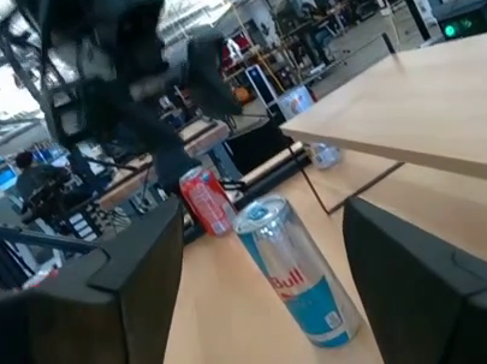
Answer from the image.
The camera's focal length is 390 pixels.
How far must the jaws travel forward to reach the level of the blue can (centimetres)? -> 17.0
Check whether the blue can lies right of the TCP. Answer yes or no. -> Yes.
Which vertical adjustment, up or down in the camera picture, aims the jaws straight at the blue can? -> down
